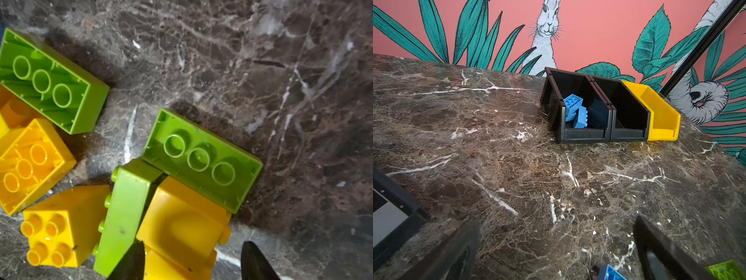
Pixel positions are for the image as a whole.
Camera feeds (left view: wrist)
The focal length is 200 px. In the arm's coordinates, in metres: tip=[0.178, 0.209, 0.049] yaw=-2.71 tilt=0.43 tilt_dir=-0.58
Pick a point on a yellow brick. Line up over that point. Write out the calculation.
Yellow brick: at (179, 232)
Where the gripper would land: (193, 241)
Gap right in the picture ≈ -0.008 m
Gap up in the picture ≈ 0.005 m
Picture right, in the arm's axes = (cos(yaw), sin(yaw)) = (cos(-2.71), sin(-2.71)) = (-0.908, -0.418)
Picture up, in the arm's axes = (-sin(yaw), cos(yaw)) = (0.418, -0.908)
Move = gap right * picture right + gap up * picture up = -0.008 * (-0.908, -0.418) + 0.005 * (0.418, -0.908) = (0.009, -0.001) m
Goal = tip + move = (0.178, 0.209) + (0.009, -0.001) = (0.187, 0.208) m
Distance to move = sqrt(0.009^2 + (-0.001)^2) = 0.009 m
Lined up to begin with (within 0.02 m)? 0.009 < 0.02, so yes
